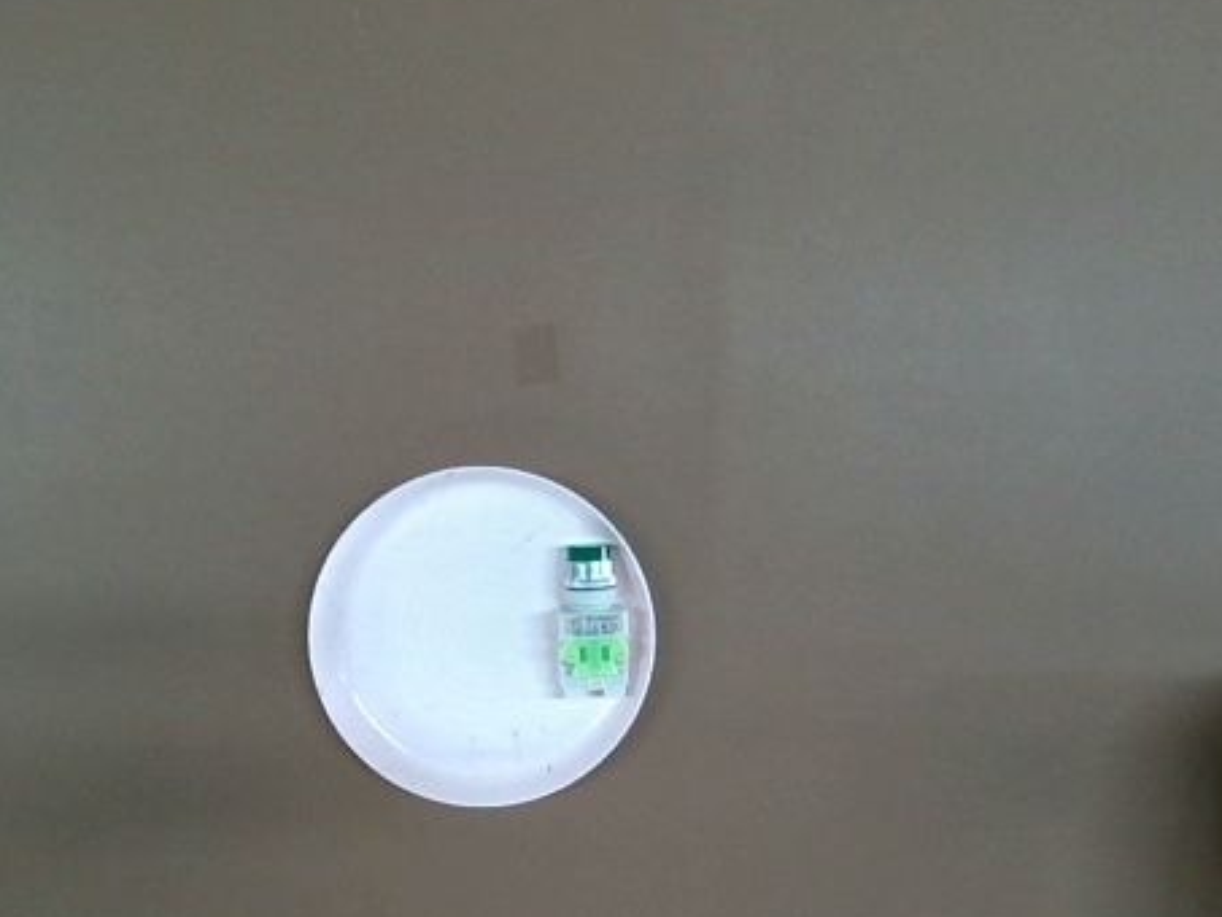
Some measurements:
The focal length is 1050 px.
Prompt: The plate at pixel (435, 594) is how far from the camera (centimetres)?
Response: 56.9 centimetres.

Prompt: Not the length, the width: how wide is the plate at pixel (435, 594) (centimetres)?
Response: 18.6 centimetres.

